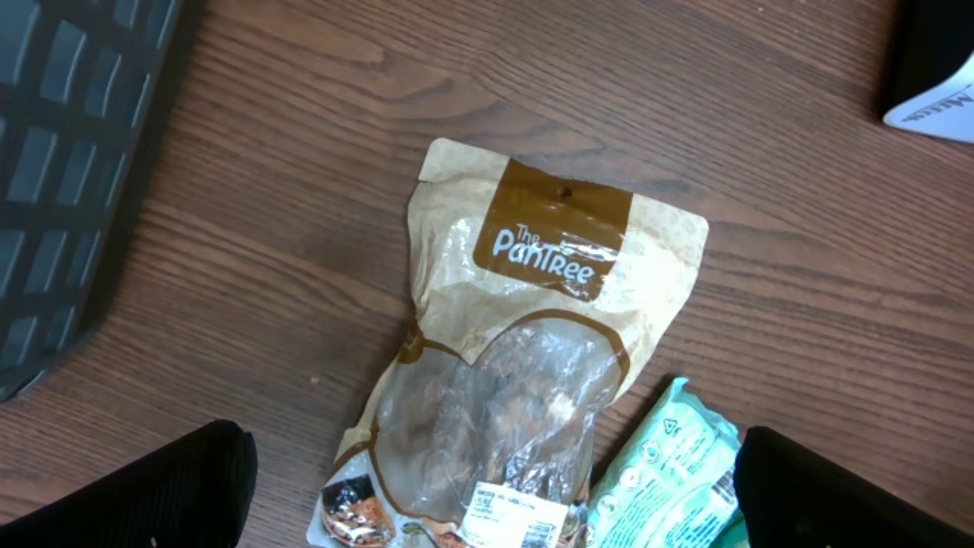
remaining stroke from the gripper tips to the teal packet seen at (x=664, y=500): 11.8 centimetres
the tan snack pouch lateral side vs the fingertips: right
sideways alignment to the white label seen at (x=512, y=519): 1.2 centimetres to the right
the teal packet seen at (x=664, y=500) horizontal offset from tool tip: 9.7 centimetres to the right
the tan snack pouch along-axis offset from fingertips: 15.8 centimetres
the white label seen at (x=512, y=519) depth: 24.8 centimetres
